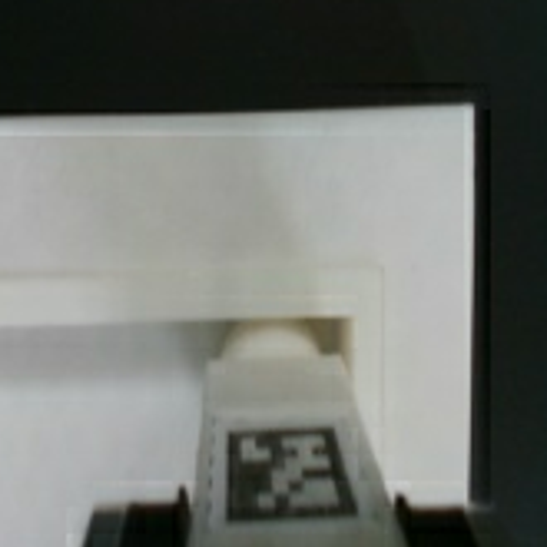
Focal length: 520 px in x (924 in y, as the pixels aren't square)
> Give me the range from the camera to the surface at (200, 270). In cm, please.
The depth is 11.8 cm.
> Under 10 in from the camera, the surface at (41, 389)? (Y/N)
Y
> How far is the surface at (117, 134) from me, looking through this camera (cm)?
11.5 cm from the camera.
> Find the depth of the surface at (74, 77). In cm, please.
Depth: 14.2 cm.
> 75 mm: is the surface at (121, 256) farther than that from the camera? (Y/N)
Y
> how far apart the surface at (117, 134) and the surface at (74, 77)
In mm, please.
Close to 36 mm.
